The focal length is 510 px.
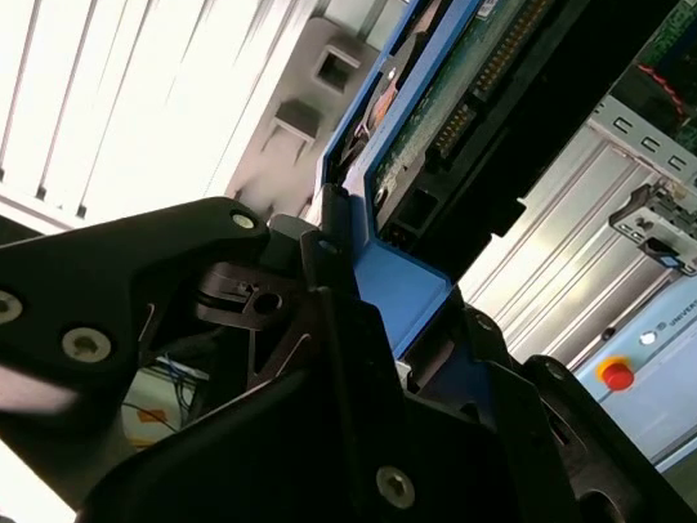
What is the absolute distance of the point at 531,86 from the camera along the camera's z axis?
0.369 feet

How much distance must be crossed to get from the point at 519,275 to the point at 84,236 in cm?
50.7

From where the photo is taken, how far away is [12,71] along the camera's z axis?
436 mm

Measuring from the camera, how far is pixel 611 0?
0.342 feet

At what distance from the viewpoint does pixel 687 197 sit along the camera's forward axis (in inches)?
14.12

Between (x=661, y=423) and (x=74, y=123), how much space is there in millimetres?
722

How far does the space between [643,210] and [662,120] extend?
78mm

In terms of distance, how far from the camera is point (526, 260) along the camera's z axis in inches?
20.91

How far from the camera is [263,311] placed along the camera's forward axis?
0.364 feet

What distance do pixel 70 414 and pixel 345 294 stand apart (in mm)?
51

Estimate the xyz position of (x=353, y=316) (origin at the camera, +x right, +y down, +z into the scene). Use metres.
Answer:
(0.001, 0.010, 0.094)

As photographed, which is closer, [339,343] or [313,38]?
[339,343]

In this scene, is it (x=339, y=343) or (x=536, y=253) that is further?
(x=536, y=253)

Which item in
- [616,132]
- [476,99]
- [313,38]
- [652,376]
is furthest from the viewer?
[652,376]

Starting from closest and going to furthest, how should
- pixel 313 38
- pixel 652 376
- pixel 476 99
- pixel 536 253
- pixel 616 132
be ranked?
1. pixel 476 99
2. pixel 616 132
3. pixel 313 38
4. pixel 536 253
5. pixel 652 376

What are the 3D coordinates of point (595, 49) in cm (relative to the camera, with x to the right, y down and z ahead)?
(5.2, -4.4, 10.8)

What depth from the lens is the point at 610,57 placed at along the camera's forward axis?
10.8 centimetres

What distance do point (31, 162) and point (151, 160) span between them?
115 mm

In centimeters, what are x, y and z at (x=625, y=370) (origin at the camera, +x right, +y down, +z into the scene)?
(29.1, 11.4, 53.2)

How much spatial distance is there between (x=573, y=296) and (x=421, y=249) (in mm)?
481

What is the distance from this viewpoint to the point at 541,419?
97 mm

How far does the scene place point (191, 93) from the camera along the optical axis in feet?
1.463

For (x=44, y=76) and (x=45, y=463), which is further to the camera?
(x=44, y=76)
